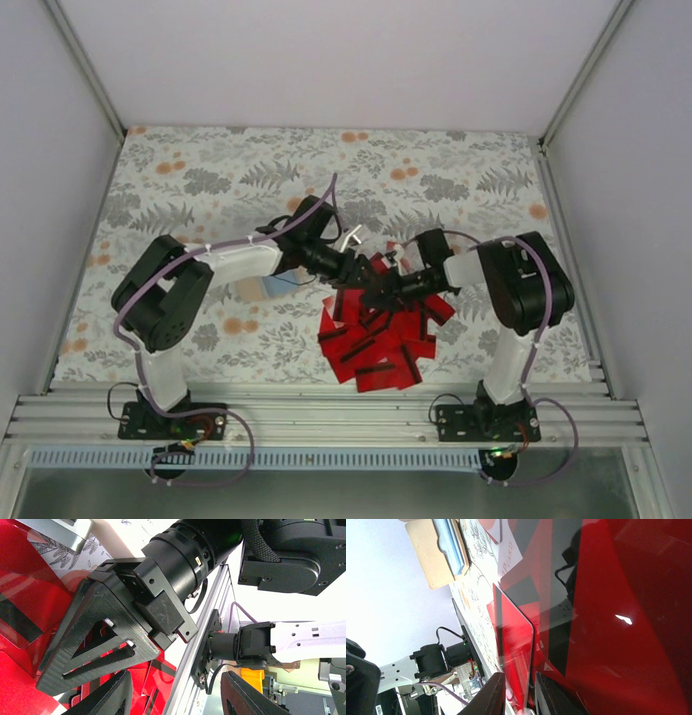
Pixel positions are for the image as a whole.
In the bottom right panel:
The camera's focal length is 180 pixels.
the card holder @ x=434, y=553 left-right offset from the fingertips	Left: 136 millimetres.
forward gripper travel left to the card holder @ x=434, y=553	202 millimetres.
